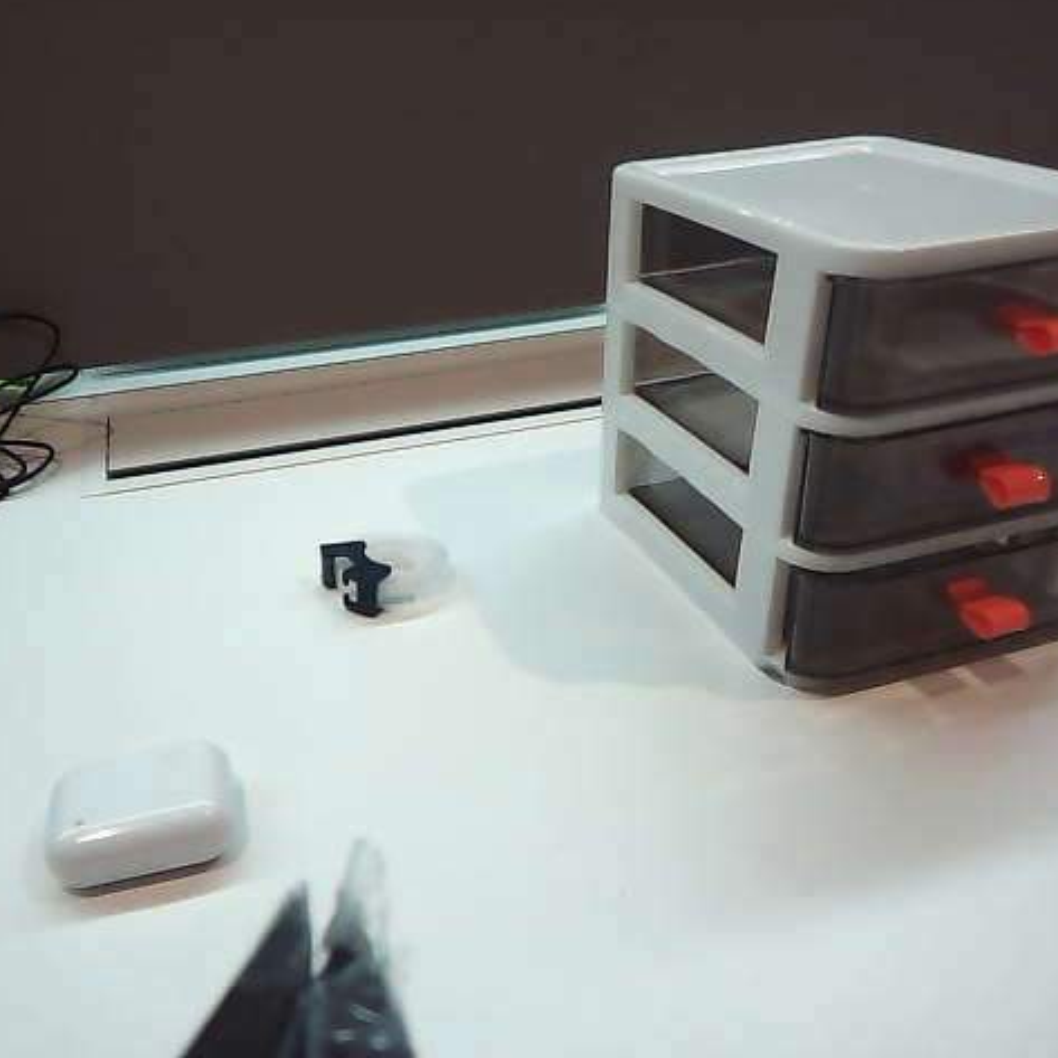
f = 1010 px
<question>I'm about to grab the small white case at <144, 810>. How wide is it?</question>
<answer>3.9 cm.</answer>
<question>How much does the small white case at <144, 810> measure along its longest side?</question>
<answer>5.9 cm.</answer>
